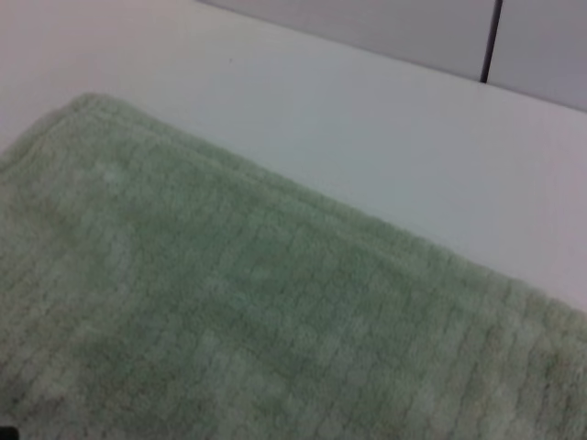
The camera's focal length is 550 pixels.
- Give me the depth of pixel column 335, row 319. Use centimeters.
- 23.9 cm.
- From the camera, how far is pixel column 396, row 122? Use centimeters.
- 30.8 cm.
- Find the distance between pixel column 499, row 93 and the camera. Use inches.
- 12.3 in.
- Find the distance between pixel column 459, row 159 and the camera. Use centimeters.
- 28.8 cm.
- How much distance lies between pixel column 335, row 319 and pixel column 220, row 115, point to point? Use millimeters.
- 147 mm.
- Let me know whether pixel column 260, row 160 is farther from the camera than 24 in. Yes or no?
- No.
